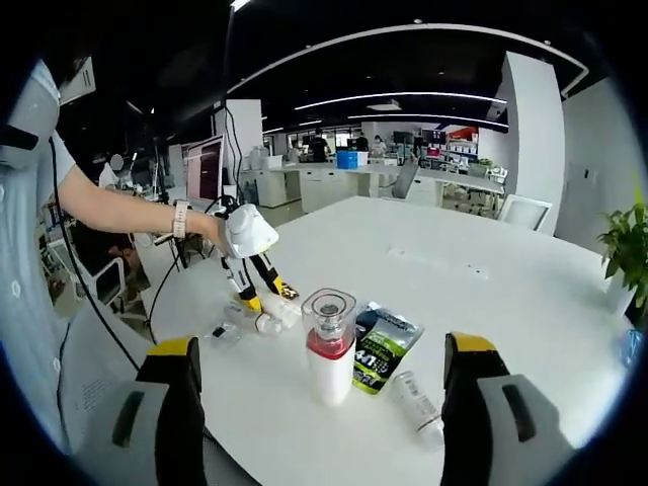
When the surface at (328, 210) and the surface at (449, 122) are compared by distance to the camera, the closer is the surface at (328, 210).
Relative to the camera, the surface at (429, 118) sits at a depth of 14.5 ft.
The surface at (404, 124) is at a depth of 15.5 ft.
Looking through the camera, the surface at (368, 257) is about 1.8 ft away.
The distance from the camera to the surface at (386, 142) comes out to 16.5 ft.
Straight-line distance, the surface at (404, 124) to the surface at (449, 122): 4.1 ft.
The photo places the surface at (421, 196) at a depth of 7.1 ft.
